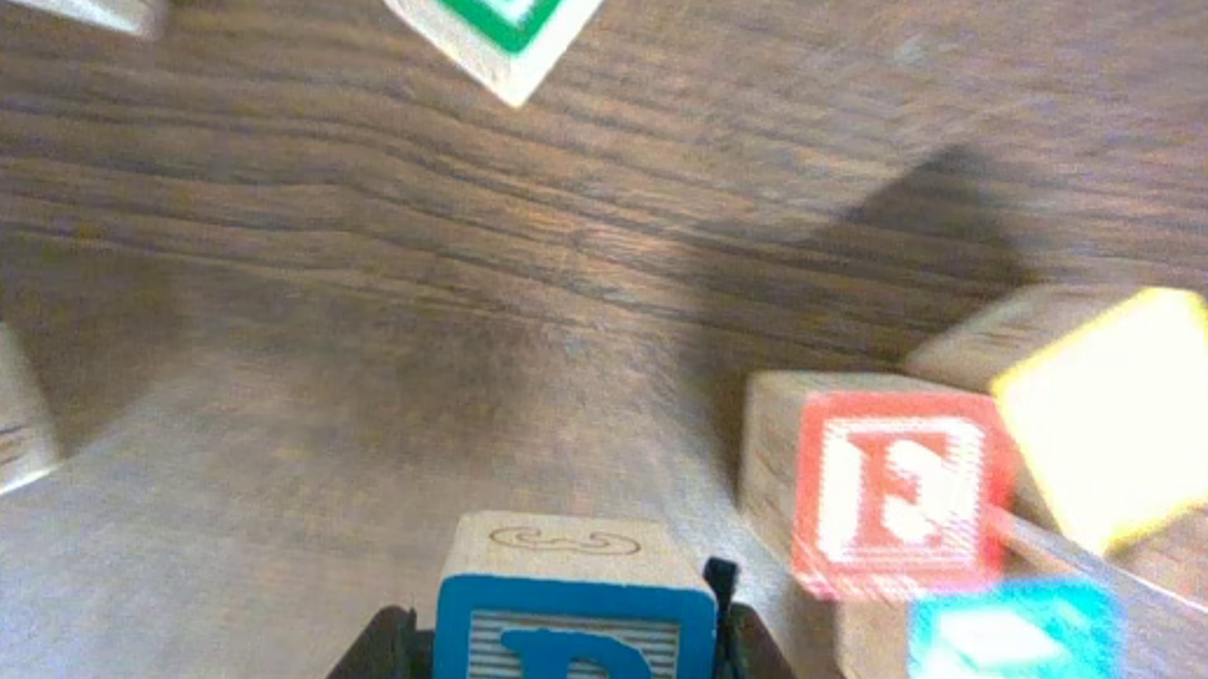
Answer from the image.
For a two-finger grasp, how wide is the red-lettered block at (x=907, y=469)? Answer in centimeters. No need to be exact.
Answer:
3 centimeters
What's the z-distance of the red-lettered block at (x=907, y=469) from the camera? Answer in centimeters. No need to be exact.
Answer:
11 centimeters
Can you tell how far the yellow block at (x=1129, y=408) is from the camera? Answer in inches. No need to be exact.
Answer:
4 inches
